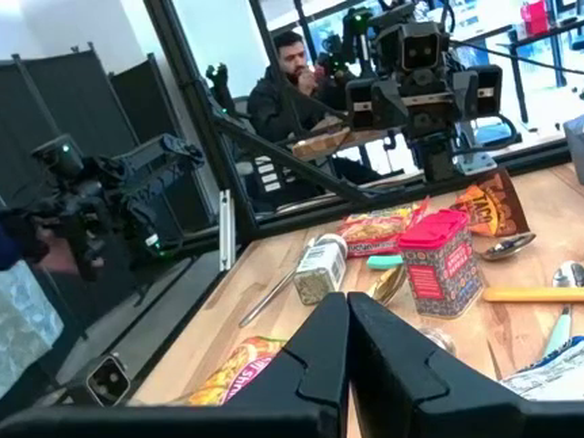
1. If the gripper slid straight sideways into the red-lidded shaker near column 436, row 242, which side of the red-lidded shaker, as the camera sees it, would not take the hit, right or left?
right
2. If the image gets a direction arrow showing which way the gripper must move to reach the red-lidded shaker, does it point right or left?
right
